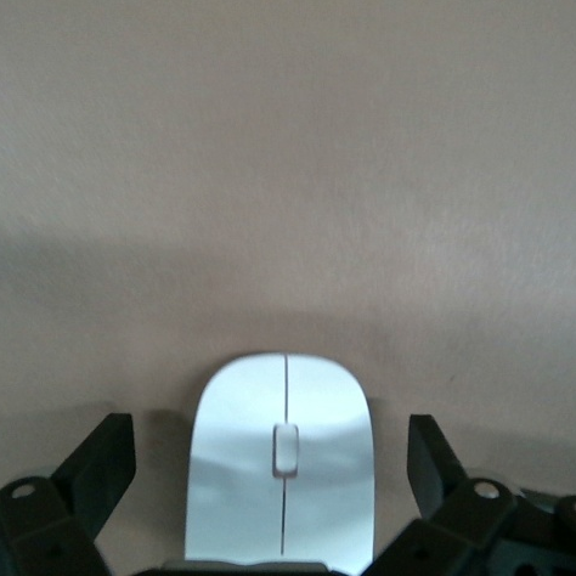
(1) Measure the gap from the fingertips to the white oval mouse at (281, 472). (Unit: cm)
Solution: 3.1 centimeters.
